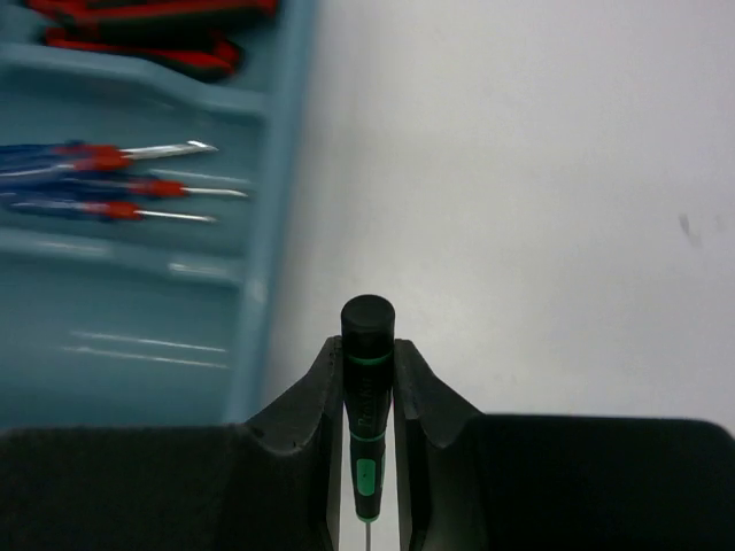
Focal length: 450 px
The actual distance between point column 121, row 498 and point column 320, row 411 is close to 2.2 in.
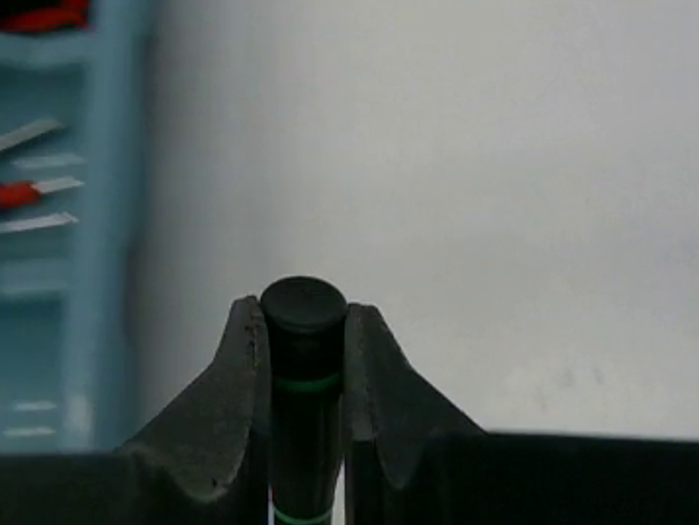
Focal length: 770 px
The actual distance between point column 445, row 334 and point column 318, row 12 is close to 8.0 in.
